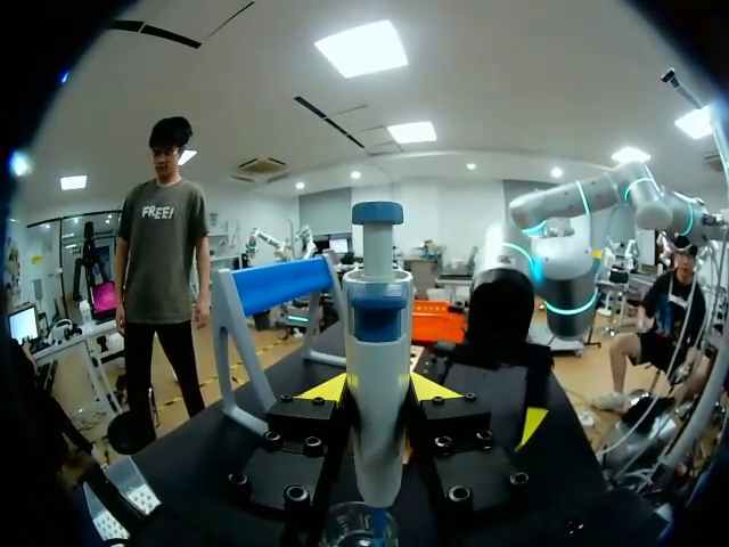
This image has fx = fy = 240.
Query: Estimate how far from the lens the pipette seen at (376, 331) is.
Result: 8.0 cm
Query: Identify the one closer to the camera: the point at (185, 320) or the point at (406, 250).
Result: The point at (185, 320)
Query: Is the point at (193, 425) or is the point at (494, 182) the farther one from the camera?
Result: The point at (494, 182)
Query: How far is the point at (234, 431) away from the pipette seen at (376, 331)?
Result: 41.1 cm
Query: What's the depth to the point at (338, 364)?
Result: 56.9 cm
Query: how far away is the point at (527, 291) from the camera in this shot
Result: 19.4 cm
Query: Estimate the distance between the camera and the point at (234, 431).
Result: 30.8 cm
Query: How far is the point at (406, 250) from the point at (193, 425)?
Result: 538.5 cm
